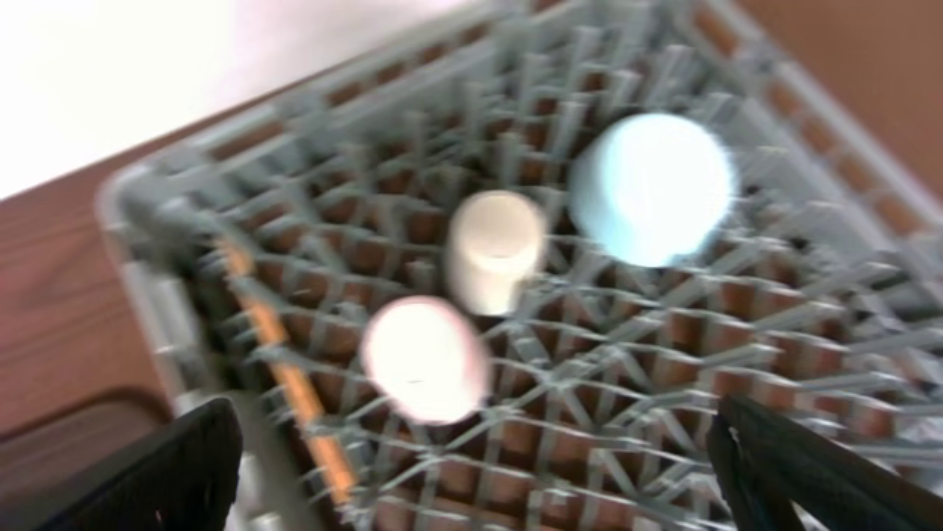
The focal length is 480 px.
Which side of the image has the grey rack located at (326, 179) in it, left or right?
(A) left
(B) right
A

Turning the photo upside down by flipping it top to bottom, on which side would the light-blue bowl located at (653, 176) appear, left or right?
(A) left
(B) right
B

